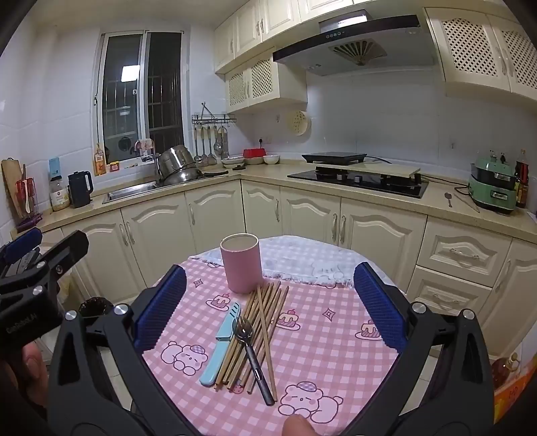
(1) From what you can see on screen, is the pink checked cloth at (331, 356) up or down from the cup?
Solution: Down.
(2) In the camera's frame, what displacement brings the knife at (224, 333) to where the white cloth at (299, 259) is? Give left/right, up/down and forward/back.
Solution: Right by 15.4 cm, up by 8.2 cm, forward by 22.2 cm.
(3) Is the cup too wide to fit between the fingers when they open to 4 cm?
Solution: Yes.
